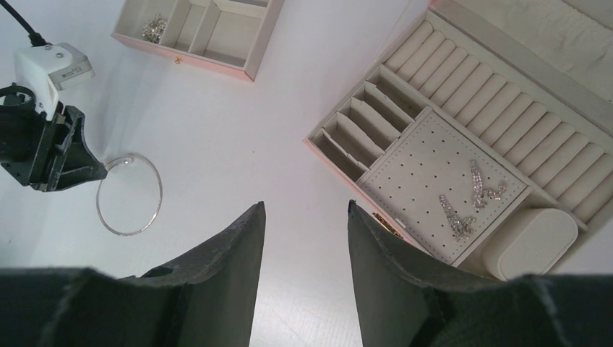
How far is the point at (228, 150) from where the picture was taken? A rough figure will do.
approximately 0.41 m
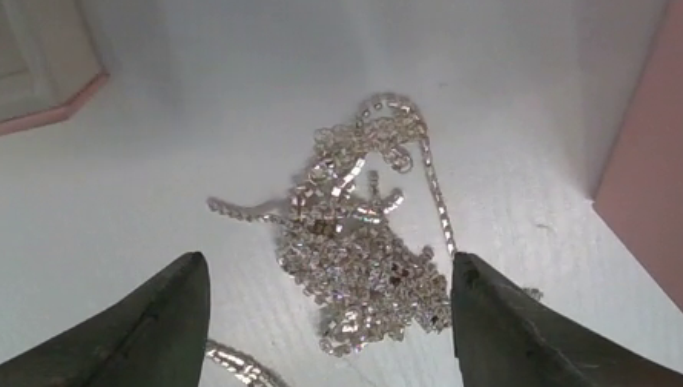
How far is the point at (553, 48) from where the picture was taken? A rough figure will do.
approximately 0.16 m
